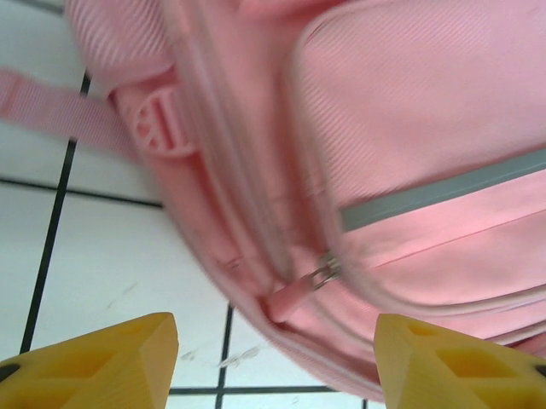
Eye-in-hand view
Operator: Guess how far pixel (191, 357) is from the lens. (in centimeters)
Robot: 18.8 centimeters.
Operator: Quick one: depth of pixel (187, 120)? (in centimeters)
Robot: 15.8 centimeters.
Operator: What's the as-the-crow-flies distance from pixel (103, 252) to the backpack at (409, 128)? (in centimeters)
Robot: 16.5 centimeters.
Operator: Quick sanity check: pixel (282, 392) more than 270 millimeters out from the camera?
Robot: No.
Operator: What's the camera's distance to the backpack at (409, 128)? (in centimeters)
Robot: 14.7 centimeters.
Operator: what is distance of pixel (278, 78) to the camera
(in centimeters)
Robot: 15.1 centimeters.
